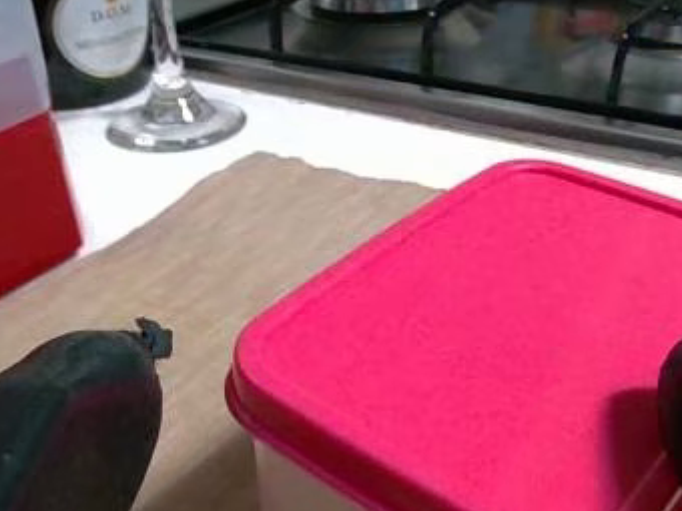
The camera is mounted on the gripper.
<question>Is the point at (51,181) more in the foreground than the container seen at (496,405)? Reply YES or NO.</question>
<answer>NO</answer>
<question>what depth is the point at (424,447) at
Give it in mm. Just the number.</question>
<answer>104</answer>
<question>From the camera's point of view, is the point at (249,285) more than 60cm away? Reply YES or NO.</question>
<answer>NO</answer>
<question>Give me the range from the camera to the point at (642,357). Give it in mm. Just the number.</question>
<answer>118</answer>
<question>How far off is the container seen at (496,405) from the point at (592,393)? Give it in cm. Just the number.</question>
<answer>1.4</answer>
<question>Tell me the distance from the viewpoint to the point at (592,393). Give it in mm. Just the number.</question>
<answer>111</answer>
